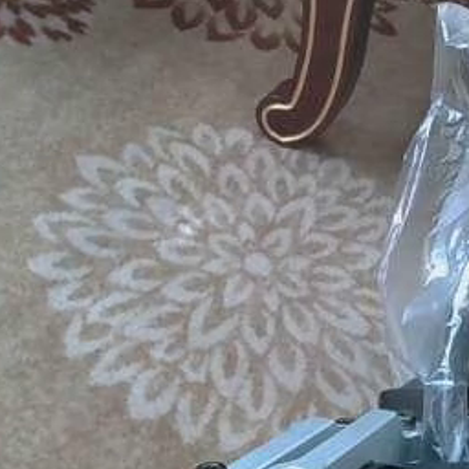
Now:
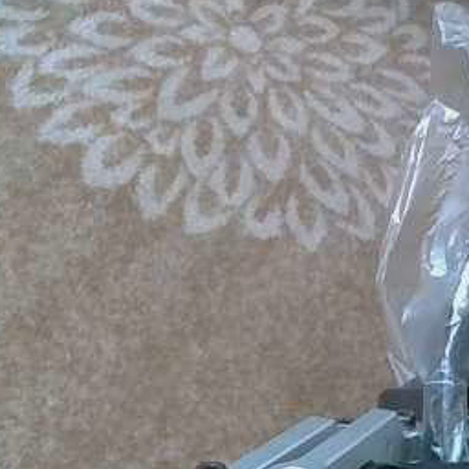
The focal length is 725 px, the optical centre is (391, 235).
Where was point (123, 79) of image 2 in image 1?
[158, 317]
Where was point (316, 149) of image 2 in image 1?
[328, 355]
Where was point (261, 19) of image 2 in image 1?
[270, 244]
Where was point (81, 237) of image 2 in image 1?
[131, 468]
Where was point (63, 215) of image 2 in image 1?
[114, 450]
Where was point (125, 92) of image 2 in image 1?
[160, 329]
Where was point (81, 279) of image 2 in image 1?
out of view
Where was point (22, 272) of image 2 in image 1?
out of view
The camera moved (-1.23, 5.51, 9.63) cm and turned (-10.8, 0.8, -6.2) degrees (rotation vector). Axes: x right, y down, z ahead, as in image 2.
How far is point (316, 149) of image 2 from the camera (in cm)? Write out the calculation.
Same point in image 1: (328, 355)
Lens distortion: small
With the camera's turn undone = (328, 355) rotated by (10.8, -0.8, 6.2) degrees = (314, 210)
Shift in y = 210 - 149 = 61 px
Pixels from centre = 210 - 235 = -25 px
Depth = (focal length × move down - pixels from centre × move ahead) / shift = (725 × 5.51 - (-25) × 9.63) / 61 = (3994.75 - (-240.75)) / 61 = 4235.5 / 61 = 69.4 cm
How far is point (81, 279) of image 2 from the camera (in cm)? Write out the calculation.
Same point in image 1: out of view, so can't triangulate
Estimated depth ≈ 53.0 cm
